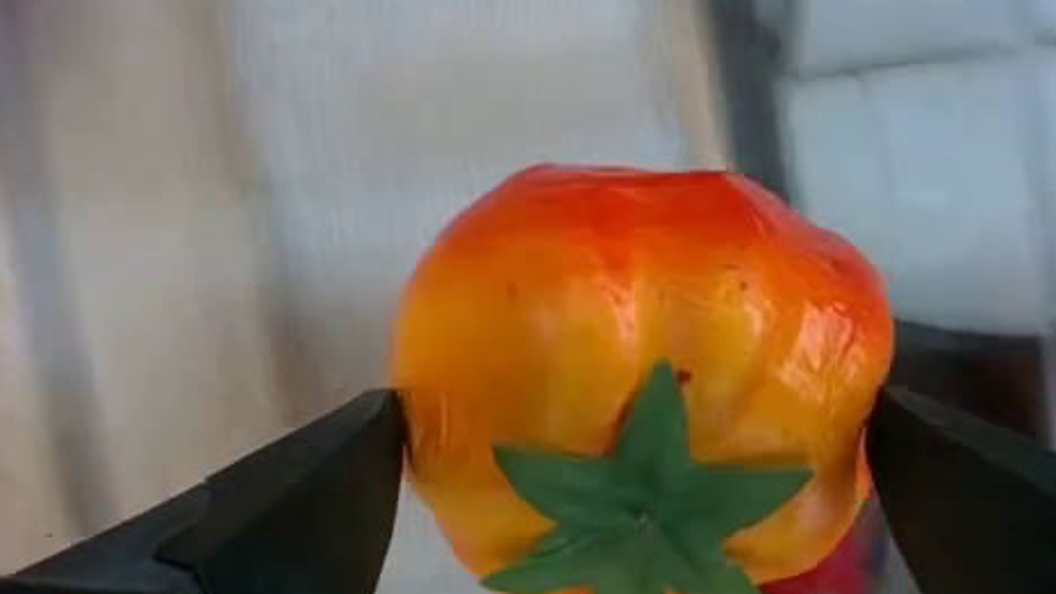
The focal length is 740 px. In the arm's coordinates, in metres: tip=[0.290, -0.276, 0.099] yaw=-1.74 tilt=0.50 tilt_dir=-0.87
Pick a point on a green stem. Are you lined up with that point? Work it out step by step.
Green stem: at (642, 417)
Going straight down, the gripper lands at: (637, 426)
Gap right in the image ≈ -0.007 m
Gap up in the image ≈ 0.004 m
Image right, in the arm's axes = (cos(yaw), sin(yaw)) = (cos(-1.74), sin(-1.74)) = (-0.168, -0.986)
Image up, in the arm's axes = (-sin(yaw), cos(yaw)) = (0.986, -0.168)
Move = gap right · image right + gap up · image up = -0.007 · (-0.168, -0.986) + 0.004 · (0.986, -0.168) = (0.005, 0.006) m
Goal = tip + move = (0.290, -0.276) + (0.005, 0.006) = (0.295, -0.270) m
Length of the move = √(0.005² + 0.006²) = 0.008 m
Lined up (within 0.02 m)? 0.008 < 0.02, so yes
